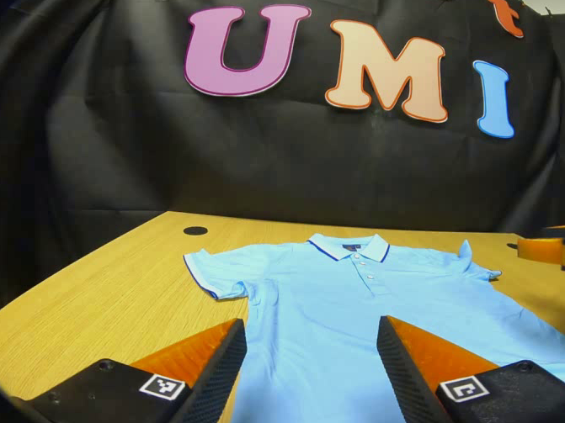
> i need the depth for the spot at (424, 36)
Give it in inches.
About 19.9 inches from the camera.
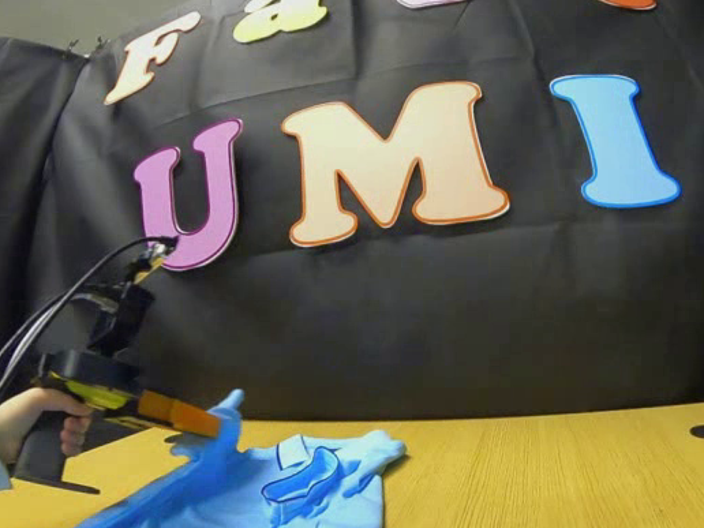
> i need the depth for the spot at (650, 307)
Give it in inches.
About 21.5 inches from the camera.
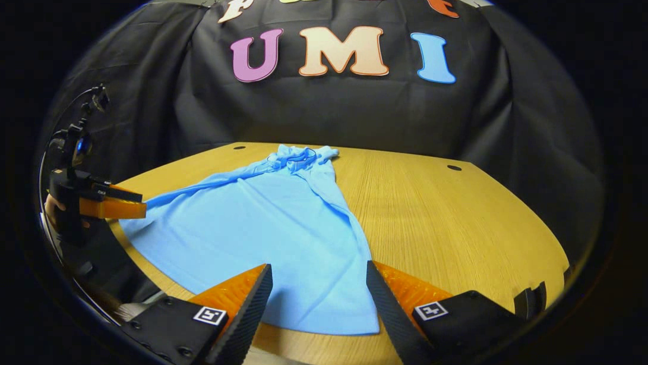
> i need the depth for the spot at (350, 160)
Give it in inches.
About 22.8 inches from the camera.
